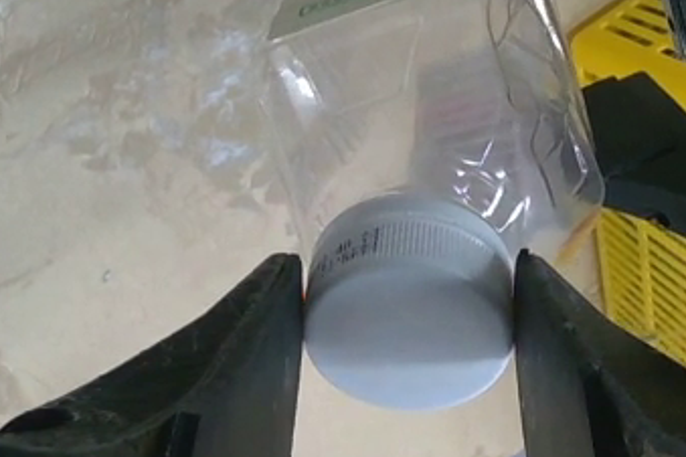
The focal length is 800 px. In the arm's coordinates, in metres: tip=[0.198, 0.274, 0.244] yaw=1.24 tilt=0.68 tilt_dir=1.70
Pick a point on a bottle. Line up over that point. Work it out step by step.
Bottle: at (423, 104)
Where the gripper would land: (407, 271)
Error right in the image: about 0.029 m
Error up in the image: about 0.011 m
Image right, in the arm's axes = (cos(yaw), sin(yaw)) = (cos(1.24), sin(1.24)) = (0.325, 0.946)
Image up, in the arm's axes = (-sin(yaw), cos(yaw)) = (-0.946, 0.325)
Move = error right * image right + error up * image up = 0.029 * (0.325, 0.946) + 0.011 * (-0.946, 0.325) = (-0.001, 0.031) m
New position = tip + move = (0.198, 0.274) + (-0.001, 0.031) = (0.197, 0.305) m
Length of the move = sqrt((-0.001)^2 + 0.031^2) = 0.031 m
Lined up to begin with (within 0.02 m)? 0.031 >= 0.02, so no
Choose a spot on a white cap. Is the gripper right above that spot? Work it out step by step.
White cap: at (409, 273)
Where the gripper would land: (407, 271)
Error right in the image: about -0.006 m
Error up in the image: about 0.008 m
Image right, in the arm's axes = (cos(yaw), sin(yaw)) = (cos(1.24), sin(1.24)) = (0.325, 0.946)
Image up, in the arm's axes = (-sin(yaw), cos(yaw)) = (-0.946, 0.325)
Move = error right * image right + error up * image up = -0.006 * (0.325, 0.946) + 0.008 * (-0.946, 0.325) = (-0.010, -0.003) m
New position = tip + move = (0.198, 0.274) + (-0.010, -0.003) = (0.188, 0.271) m
Length of the move = sqrt((-0.010)^2 + (-0.003)^2) = 0.010 m
Lined up (within 0.02 m)? 0.010 < 0.02, so yes
